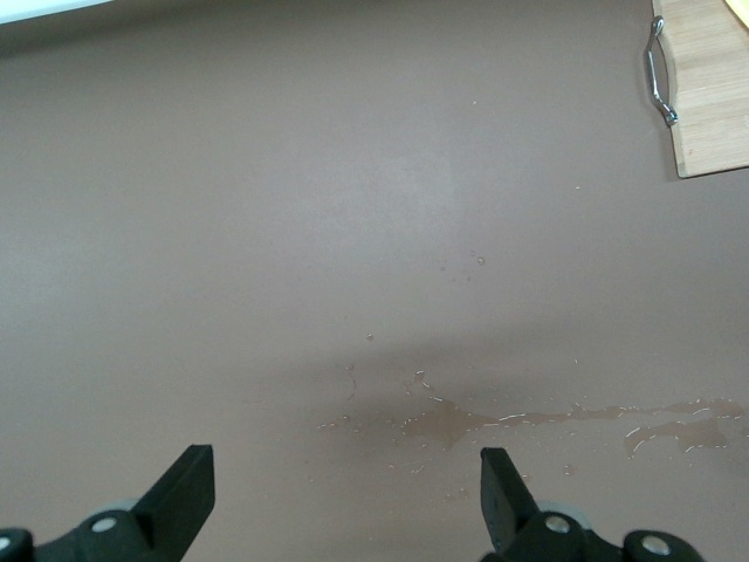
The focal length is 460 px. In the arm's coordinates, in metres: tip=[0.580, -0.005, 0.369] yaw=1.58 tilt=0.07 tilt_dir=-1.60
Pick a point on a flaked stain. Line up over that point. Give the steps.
Flaked stain: at (448, 422)
Spot straight below the gripper: (393, 311)
Offset right in the image ~ 0.063 m
Offset up in the image ~ -0.134 m
Image right, in the arm's axes = (cos(yaw), sin(yaw)) = (cos(1.58), sin(1.58)) = (-0.009, 1.000)
Image up, in the arm's axes = (-sin(yaw), cos(yaw)) = (-1.000, -0.009)
Move = offset right * image right + offset up * image up = 0.063 * (-0.009, 1.000) + (-0.134) * (-1.000, -0.009) = (0.133, 0.064) m
Target = tip + move = (0.580, -0.005) + (0.133, 0.064) = (0.713, 0.059) m
Length of the move = sqrt(0.133**2 + 0.064**2) = 0.148 m
Lined up already (within 0.02 m)? 0.148 >= 0.02, so no
